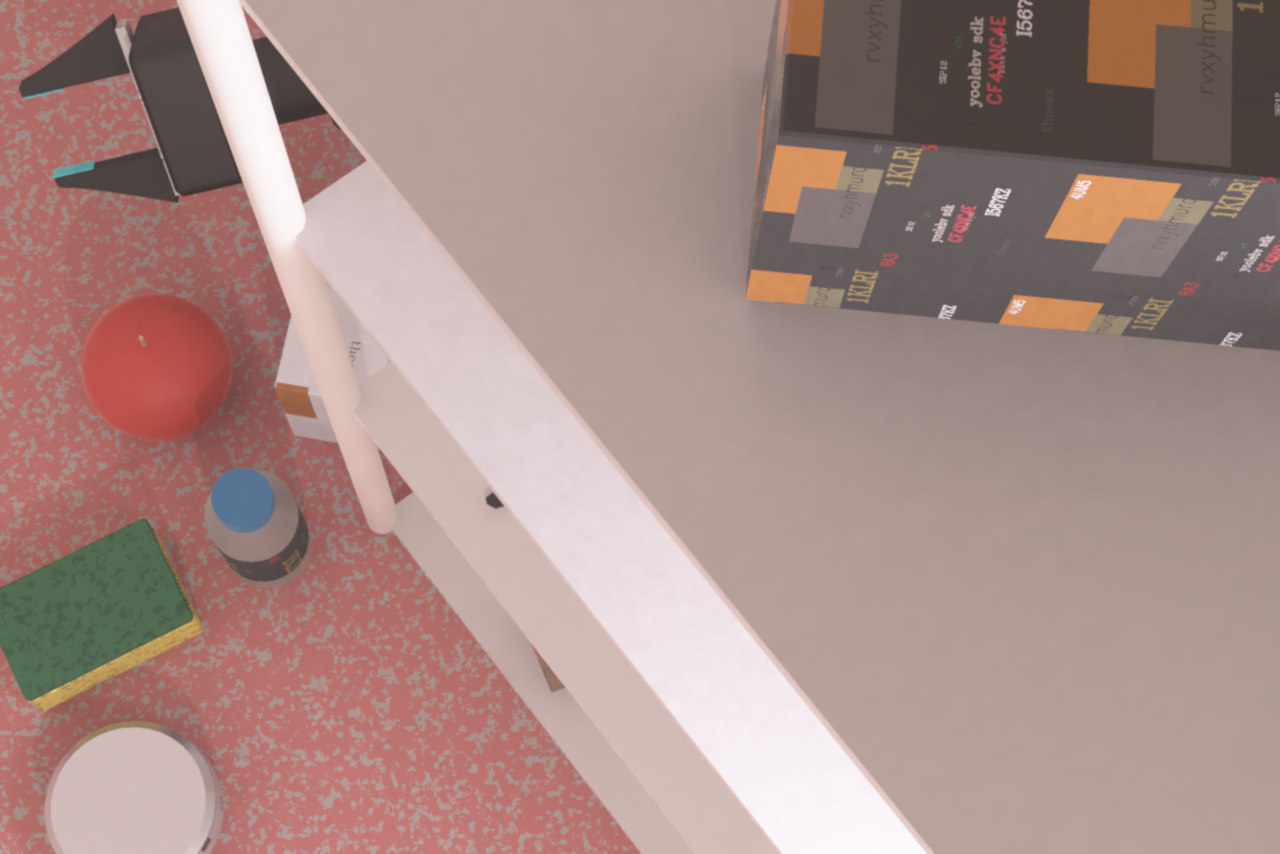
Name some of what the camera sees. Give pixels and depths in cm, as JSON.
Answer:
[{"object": "sponge", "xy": [93, 615], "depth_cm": 110.5}]

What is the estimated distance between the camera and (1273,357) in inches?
21.58

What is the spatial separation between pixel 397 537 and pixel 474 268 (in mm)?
621

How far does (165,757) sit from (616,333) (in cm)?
61.7

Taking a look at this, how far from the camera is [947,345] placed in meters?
0.547

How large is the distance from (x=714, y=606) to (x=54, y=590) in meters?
0.499

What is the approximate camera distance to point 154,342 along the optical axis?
1111 mm

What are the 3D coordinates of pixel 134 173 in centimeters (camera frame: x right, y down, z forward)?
(-26.3, -13.2, 112.1)

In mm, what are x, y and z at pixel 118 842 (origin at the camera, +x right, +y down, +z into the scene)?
(-259, 206, 1071)

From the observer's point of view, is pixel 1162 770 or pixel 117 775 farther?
pixel 117 775

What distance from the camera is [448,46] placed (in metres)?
0.568

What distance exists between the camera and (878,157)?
462mm

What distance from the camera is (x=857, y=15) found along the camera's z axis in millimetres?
464

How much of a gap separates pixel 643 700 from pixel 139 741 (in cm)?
30.4

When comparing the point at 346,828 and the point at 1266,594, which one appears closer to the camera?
the point at 1266,594

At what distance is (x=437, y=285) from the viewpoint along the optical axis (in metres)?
0.763

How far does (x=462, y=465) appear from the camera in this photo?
953mm

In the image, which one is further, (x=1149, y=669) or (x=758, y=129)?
(x=758, y=129)
